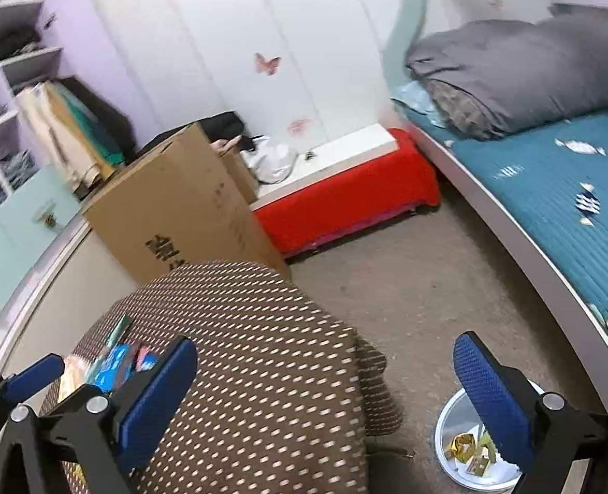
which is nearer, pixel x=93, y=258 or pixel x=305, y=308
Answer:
Pixel x=305, y=308
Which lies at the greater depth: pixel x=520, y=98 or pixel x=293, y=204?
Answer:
Pixel x=293, y=204
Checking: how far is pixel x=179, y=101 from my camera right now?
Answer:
Around 1.387 metres
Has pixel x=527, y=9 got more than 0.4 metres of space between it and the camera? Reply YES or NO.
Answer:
YES
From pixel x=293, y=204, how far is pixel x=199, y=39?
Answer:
Around 0.930 metres
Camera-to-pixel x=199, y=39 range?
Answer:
Around 1.217 metres
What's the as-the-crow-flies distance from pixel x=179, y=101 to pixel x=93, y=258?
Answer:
Around 0.877 metres
